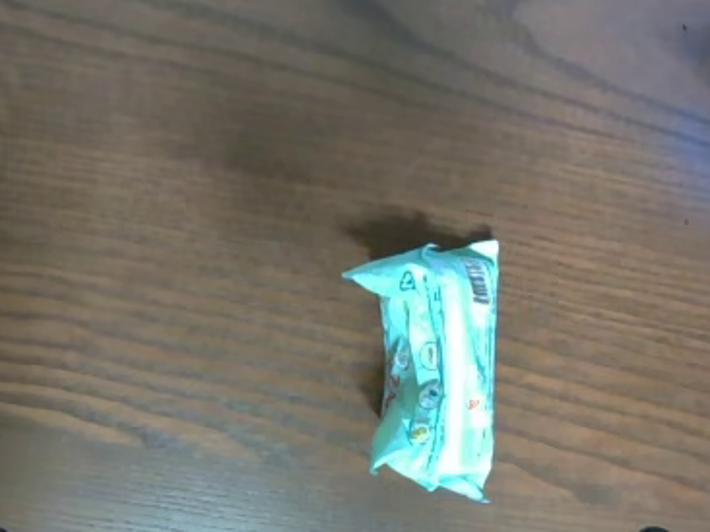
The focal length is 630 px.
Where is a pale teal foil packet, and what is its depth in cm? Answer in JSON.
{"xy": [433, 284], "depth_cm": 28.3}
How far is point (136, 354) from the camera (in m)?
0.315
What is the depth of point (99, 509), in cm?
31.0
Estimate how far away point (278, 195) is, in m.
0.323
